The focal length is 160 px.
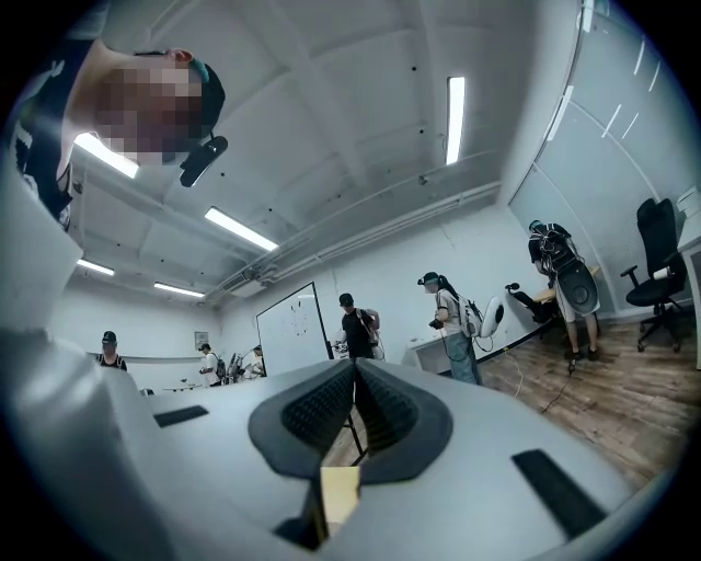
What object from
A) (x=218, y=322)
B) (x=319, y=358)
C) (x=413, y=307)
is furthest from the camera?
(x=218, y=322)

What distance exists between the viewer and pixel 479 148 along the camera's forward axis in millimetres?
2245

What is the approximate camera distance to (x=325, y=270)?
3.779 m

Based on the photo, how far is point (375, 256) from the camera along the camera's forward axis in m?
3.434

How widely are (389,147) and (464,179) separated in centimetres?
178.6

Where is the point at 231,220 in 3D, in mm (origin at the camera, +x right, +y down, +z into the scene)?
(-1647, -780, 1861)

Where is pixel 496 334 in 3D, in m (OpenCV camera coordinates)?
(2.464, 0.968, 2.284)

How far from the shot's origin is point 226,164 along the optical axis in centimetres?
182.5

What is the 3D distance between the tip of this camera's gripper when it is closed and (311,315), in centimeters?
148.9

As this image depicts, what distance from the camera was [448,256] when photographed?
2886 millimetres

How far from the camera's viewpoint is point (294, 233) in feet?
12.214

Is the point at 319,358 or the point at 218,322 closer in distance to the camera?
the point at 319,358

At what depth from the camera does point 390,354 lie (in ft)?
9.330

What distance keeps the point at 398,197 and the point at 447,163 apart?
154.0 centimetres

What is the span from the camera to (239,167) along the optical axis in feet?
6.417

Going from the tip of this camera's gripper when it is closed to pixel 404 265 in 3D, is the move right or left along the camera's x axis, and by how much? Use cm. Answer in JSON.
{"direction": "right", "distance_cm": 98.6}

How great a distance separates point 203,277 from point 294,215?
3116 mm

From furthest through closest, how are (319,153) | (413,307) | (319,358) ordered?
1. (413,307)
2. (319,153)
3. (319,358)

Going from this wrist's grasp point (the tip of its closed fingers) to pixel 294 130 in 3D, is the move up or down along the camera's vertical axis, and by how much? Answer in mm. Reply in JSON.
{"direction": "up", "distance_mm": 2168}

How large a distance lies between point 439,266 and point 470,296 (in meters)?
0.775

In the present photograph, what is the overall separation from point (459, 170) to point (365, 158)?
1843 mm

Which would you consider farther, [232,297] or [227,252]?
[232,297]

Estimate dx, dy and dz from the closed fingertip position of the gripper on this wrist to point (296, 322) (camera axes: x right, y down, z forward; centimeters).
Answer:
(-59.0, 39.5, 151.1)

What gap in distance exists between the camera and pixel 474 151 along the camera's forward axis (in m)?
2.333

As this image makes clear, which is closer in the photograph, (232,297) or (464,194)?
(464,194)

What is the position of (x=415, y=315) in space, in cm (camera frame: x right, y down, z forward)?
(110.3, 65.2, 287.0)

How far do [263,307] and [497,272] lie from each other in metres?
5.427
